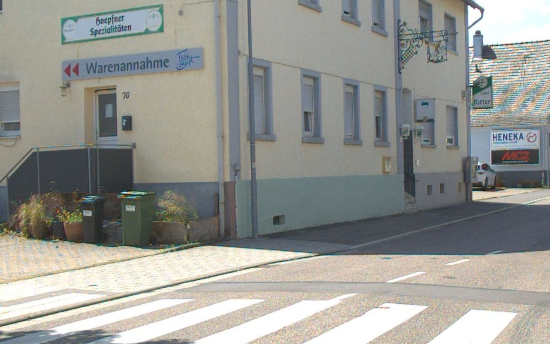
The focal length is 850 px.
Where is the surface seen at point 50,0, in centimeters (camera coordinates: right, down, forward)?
(-548, -399, 2094)

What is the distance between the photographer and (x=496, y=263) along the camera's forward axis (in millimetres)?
13328

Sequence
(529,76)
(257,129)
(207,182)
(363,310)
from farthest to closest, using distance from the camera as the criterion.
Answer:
1. (529,76)
2. (257,129)
3. (207,182)
4. (363,310)

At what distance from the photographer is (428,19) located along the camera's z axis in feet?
104

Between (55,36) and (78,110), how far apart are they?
6.26 ft

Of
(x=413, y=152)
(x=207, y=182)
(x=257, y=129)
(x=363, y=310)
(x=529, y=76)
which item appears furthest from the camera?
(x=529, y=76)

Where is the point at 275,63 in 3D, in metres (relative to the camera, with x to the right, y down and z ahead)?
(0.01, -2.49, 20.56)

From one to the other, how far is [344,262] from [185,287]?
11.4 feet

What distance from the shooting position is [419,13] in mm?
30634

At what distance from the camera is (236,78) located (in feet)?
61.7

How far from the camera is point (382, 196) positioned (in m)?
26.4

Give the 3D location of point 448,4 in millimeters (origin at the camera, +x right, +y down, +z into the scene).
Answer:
(6920, -6334, 33574)

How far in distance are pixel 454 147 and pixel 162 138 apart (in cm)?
1751

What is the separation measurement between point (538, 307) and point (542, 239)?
8632 millimetres

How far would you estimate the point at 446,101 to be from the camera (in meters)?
33.1

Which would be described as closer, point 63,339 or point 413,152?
point 63,339

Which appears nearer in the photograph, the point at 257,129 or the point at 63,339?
the point at 63,339

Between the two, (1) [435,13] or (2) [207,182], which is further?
(1) [435,13]

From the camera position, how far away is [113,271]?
13.9 meters

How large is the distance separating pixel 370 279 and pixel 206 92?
26.7 ft

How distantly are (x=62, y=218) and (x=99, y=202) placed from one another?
98cm

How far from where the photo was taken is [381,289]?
10530 mm

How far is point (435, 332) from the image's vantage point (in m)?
7.85
